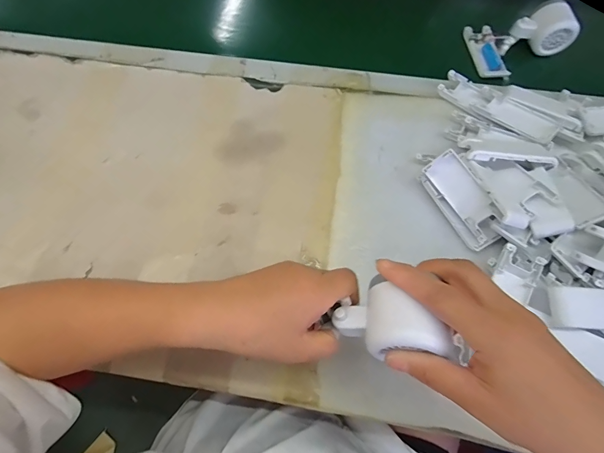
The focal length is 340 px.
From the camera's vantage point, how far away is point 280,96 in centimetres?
48.3

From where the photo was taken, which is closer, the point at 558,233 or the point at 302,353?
the point at 302,353

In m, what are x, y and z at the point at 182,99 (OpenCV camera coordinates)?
(-0.170, -0.181, 0.476)

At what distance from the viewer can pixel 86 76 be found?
0.492 meters

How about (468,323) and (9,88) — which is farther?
(9,88)

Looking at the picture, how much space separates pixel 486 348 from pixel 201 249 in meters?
0.298

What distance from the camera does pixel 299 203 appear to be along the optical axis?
0.414m

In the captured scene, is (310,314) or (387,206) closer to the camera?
(310,314)

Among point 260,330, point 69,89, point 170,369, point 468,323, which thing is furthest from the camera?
point 69,89

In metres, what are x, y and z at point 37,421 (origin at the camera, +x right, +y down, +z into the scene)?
(-0.180, 0.133, 0.235)

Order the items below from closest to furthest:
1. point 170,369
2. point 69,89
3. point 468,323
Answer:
point 468,323
point 170,369
point 69,89

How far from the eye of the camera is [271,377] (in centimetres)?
34.2

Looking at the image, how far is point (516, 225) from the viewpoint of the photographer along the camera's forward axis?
366 mm

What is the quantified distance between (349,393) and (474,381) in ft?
0.530

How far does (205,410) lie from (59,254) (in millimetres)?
245

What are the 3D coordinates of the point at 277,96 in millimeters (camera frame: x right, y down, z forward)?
(-35, -189, 484)

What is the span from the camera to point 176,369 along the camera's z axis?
0.344 metres

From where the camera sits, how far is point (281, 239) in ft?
1.297

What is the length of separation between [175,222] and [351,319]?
0.814 feet

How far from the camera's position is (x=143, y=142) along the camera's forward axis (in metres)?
0.452

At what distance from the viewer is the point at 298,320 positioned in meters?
0.237

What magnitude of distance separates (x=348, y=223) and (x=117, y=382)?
0.970 metres

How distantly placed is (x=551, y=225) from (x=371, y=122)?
0.244 meters
